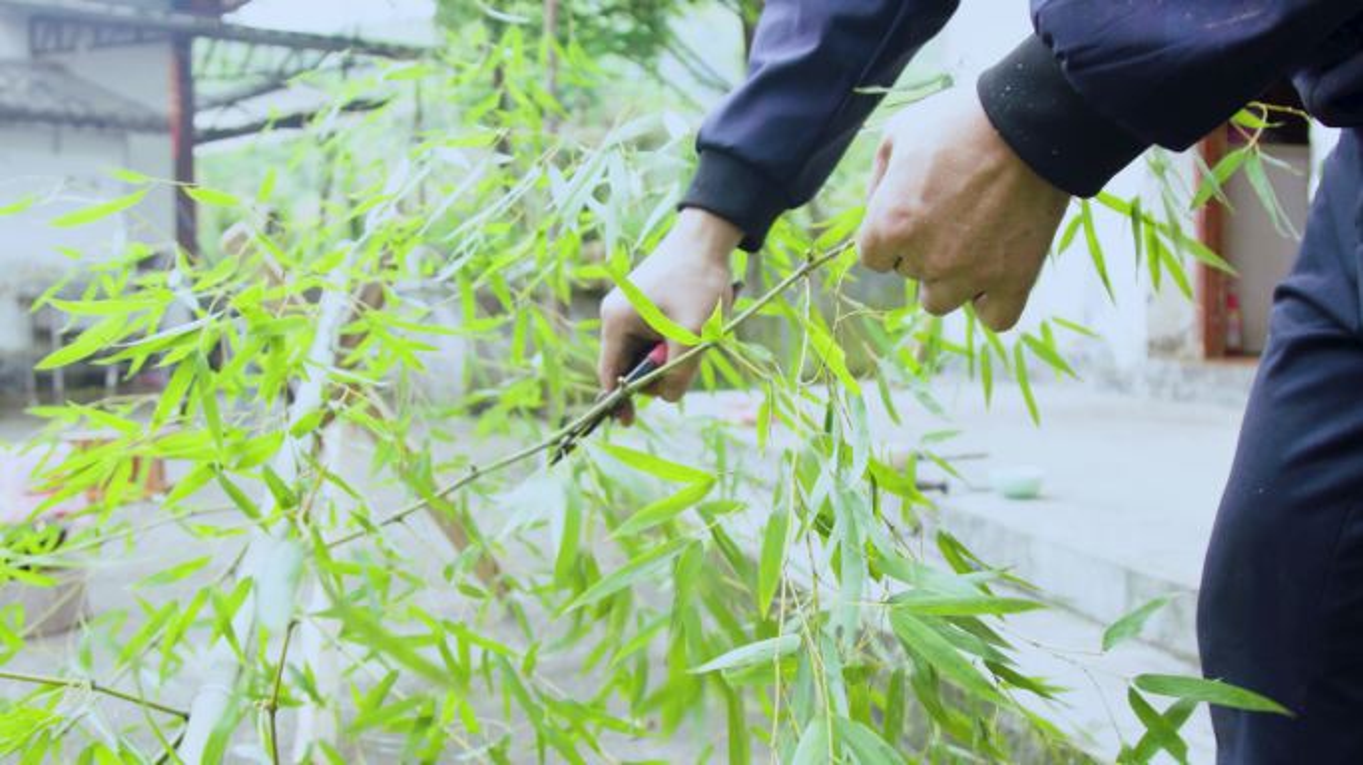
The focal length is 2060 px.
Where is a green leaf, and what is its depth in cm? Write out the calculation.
Location: (1208, 692)
Endpoints: (1134, 680), (1292, 714)
Size in pixels = √((1292 - 1134)² + (714 - 680)²) = 162 px
True size ≈ 8.8 cm
Distance from the camera = focal length × true size / size in pixels = 2060 × 8.8 / 162 = 111.9 cm
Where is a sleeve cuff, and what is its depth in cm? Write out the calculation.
Location: (1055, 122)
Endpoints: (995, 64), (1110, 178)
Size in pixels = √((1110 - 995)² + (178 - 64)²) = 162 px
True size ≈ 8.5 cm
Distance from the camera = focal length × true size / size in pixels = 2060 × 8.5 / 162 = 108.1 cm
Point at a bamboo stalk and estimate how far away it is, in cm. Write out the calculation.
Location: (602, 405)
Endpoints: (327, 544), (849, 246)
Size in pixels = √((849 - 327)² + (544 - 246)²) = 601 px
True size ≈ 40.7 cm
Distance from the camera = focal length × true size / size in pixels = 2060 × 40.7 / 601 = 139.5 cm
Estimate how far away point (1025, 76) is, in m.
1.09
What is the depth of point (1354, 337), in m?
1.11
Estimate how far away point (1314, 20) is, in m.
1.01
